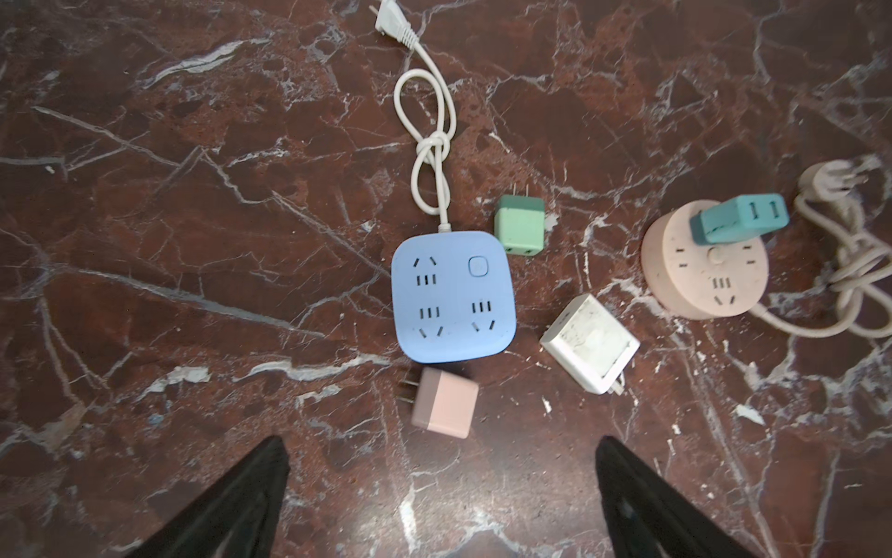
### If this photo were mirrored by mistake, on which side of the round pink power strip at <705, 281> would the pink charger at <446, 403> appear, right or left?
right

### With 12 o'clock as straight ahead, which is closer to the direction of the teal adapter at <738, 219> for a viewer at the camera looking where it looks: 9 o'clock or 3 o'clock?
3 o'clock

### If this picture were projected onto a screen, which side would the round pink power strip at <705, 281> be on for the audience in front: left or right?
right

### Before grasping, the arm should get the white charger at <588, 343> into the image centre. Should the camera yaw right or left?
right

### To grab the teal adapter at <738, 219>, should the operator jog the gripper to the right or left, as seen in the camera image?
right

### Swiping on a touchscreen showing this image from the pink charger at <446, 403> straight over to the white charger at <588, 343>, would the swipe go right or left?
right

